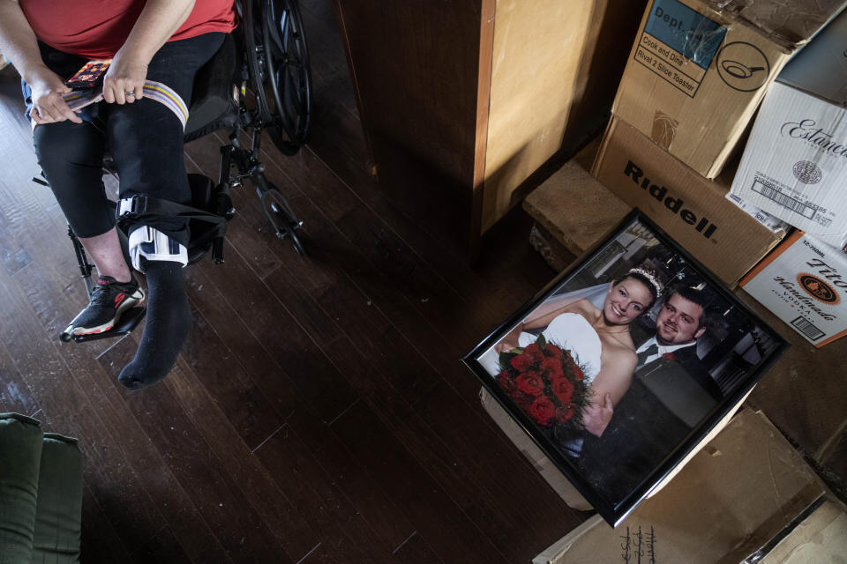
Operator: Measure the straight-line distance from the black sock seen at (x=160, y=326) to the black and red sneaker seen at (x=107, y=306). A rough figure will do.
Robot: 26 centimetres
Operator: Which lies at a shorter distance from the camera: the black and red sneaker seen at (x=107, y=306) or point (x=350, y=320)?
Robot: the black and red sneaker seen at (x=107, y=306)
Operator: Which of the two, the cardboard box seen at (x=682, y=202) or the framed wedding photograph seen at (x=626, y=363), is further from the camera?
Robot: the cardboard box
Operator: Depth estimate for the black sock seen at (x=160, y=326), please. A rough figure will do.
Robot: 165 centimetres
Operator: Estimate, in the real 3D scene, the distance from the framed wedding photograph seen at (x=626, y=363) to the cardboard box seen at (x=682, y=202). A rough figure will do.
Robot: 54 centimetres
